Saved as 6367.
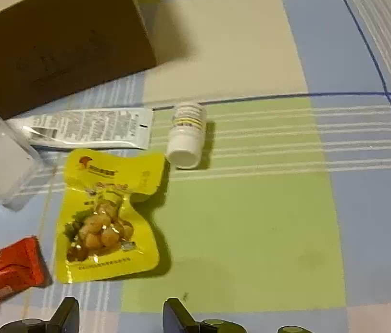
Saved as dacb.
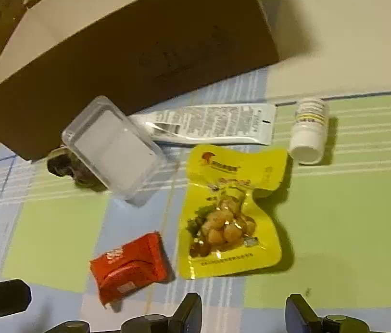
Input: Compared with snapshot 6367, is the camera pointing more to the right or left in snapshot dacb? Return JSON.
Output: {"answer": "left"}
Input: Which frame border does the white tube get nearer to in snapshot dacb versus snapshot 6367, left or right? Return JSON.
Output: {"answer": "right"}
